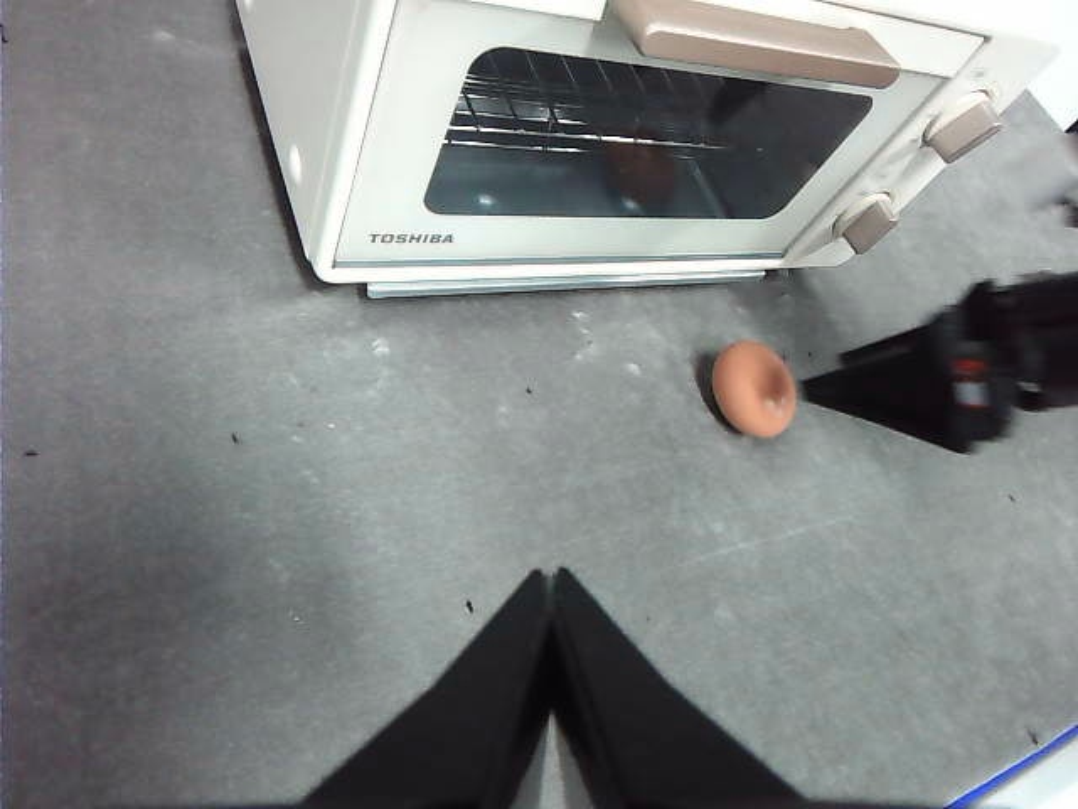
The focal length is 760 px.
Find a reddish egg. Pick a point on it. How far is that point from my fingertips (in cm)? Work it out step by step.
Where the fingertips would meet: pixel (557, 589), depth ≈ 12.3 cm
Reddish egg: pixel (753, 386), depth ≈ 44.3 cm
Forward = object depth − fingertip depth = 44.3 − 12.3 = 32.0 cm
Right of the fingertips ≈ 11.6 cm
Down from the fingertips ≈ -4.0 cm
Distance = √(forward² + right² + down²) = √(32.0² + 11.6² + (-4.0)²) = 34.3 cm
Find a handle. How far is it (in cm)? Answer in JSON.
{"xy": [698, 32], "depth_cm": 27.7}
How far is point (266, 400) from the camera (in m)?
0.347
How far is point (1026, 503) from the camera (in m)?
0.528
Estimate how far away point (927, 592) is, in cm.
44.6
